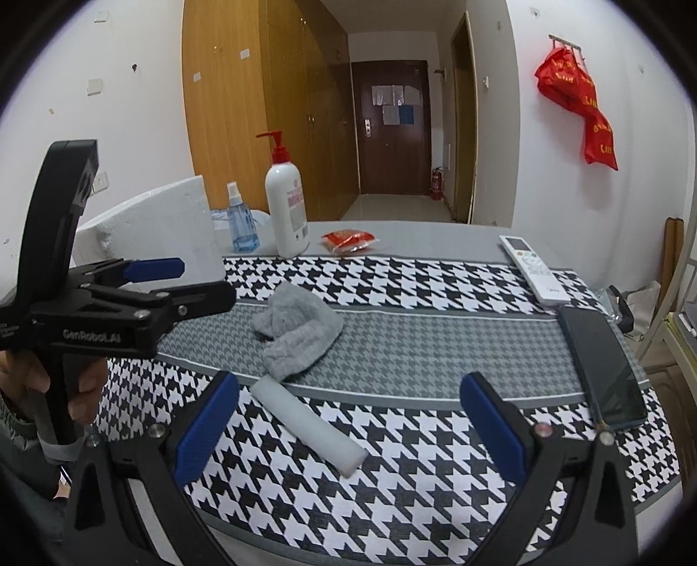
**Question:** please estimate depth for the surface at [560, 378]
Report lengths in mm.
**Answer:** 177 millimetres

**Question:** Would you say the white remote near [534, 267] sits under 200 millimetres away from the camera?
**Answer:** No

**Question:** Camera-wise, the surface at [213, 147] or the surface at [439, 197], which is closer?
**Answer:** The surface at [213, 147]

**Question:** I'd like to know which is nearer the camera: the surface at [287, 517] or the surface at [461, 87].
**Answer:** The surface at [287, 517]

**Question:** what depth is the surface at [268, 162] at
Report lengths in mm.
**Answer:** 1300 millimetres

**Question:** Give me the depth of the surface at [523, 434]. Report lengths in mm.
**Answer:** 61 millimetres

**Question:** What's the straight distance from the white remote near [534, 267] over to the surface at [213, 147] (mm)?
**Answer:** 1692 millimetres

